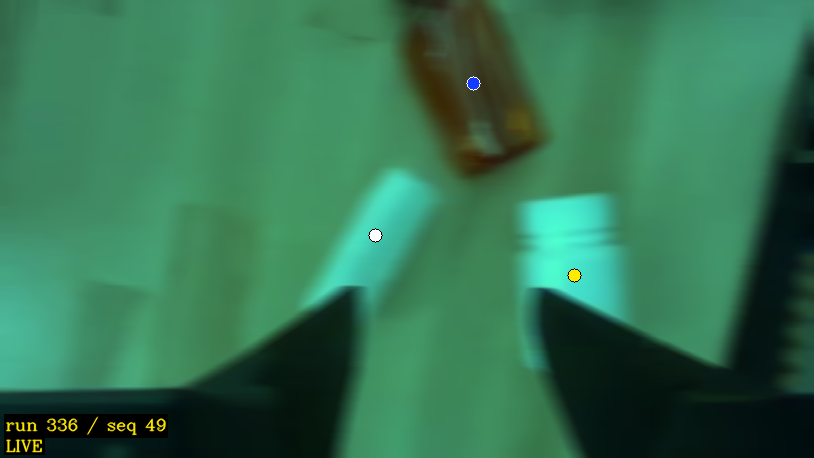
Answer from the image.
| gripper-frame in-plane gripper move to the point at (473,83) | right by 20 millimeters and up by 56 millimeters |
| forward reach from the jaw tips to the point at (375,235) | 105 millimeters |
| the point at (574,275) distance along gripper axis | 75 millimeters |
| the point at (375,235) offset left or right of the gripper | left by 29 millimeters |
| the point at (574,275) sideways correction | right by 65 millimeters |
